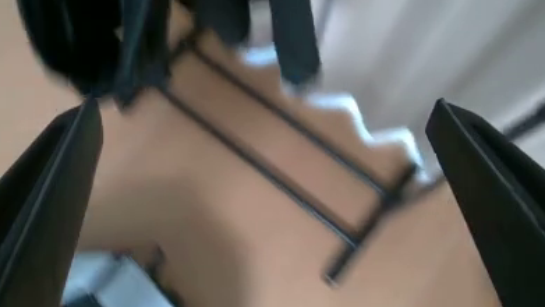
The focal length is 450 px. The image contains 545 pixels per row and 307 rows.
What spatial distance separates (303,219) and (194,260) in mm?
308

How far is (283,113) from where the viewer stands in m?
1.330

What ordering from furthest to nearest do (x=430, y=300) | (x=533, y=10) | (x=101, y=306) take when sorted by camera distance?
1. (x=430, y=300)
2. (x=101, y=306)
3. (x=533, y=10)

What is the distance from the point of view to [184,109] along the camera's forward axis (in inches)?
51.92

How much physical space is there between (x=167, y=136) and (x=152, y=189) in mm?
160

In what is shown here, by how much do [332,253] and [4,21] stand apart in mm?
1218

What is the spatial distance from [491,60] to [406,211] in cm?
51.2

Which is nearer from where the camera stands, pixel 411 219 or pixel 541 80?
pixel 541 80

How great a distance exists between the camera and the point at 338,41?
1039mm

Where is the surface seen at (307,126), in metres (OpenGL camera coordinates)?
(0.097, 0.080, -1.324)

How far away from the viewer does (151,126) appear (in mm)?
1297

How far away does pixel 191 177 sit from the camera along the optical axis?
4.132 feet

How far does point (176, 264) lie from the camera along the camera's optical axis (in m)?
1.184

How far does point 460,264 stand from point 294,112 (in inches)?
23.49

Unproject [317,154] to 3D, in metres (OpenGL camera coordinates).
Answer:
(0.123, 0.000, -1.301)

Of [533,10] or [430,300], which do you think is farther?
[430,300]

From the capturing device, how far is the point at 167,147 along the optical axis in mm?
1283

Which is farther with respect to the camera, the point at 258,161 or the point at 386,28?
the point at 258,161

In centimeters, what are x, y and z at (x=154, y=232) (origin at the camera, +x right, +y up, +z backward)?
(-32.0, -21.1, -120.7)

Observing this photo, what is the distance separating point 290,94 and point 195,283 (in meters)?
0.601

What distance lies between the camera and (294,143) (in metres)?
1.308

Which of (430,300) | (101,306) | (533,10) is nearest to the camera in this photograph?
(533,10)

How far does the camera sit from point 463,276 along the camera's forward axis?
1221 millimetres
